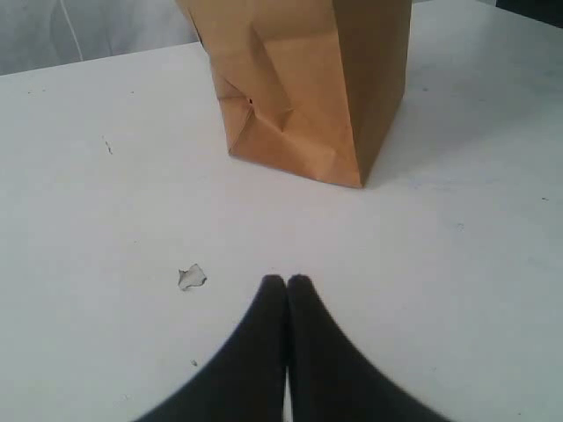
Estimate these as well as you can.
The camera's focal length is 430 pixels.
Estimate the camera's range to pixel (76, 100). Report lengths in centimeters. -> Roughly 52.1 centimeters from the viewpoint.
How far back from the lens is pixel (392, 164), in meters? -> Maybe 0.418 meters.
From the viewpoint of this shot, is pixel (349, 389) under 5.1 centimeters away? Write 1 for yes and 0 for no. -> 0
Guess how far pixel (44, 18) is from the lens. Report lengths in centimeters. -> The depth is 65.1 centimeters.
